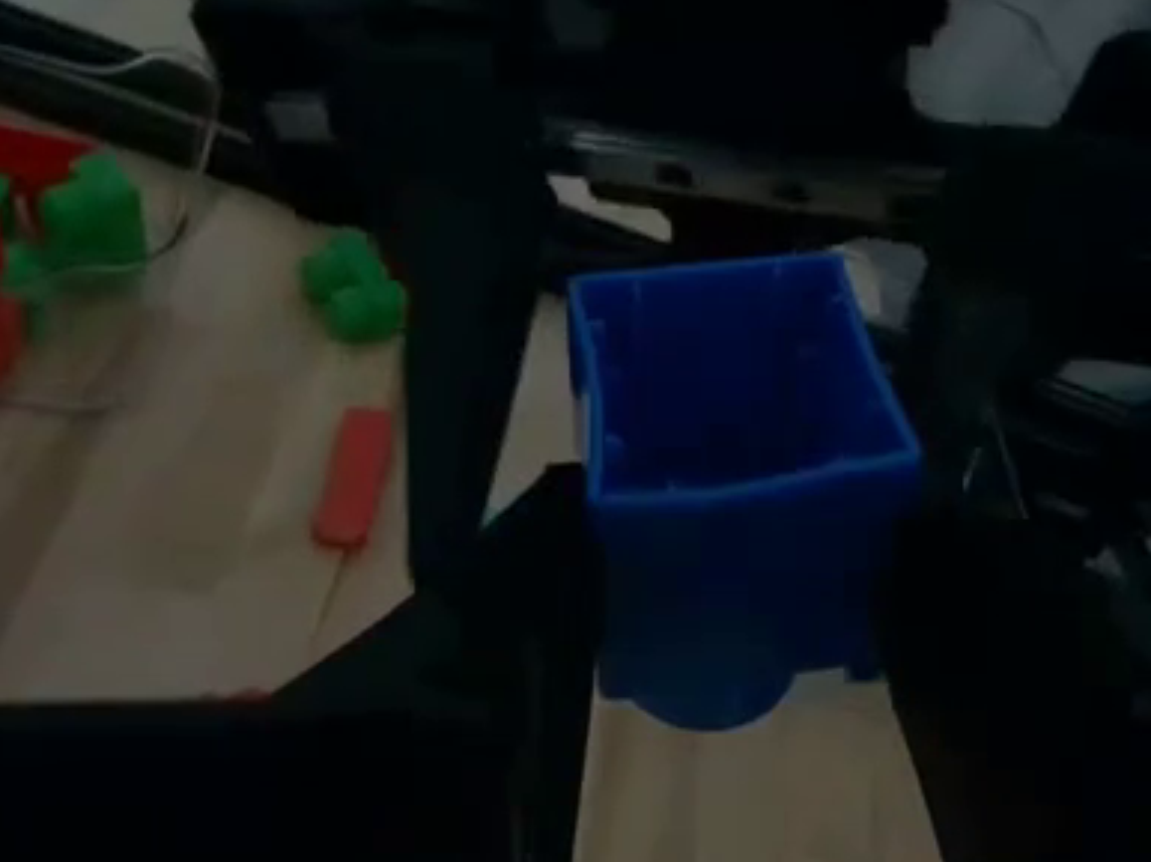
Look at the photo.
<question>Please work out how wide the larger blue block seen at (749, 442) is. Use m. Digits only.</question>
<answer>0.031</answer>
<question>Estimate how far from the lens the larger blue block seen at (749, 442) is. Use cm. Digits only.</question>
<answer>11.4</answer>
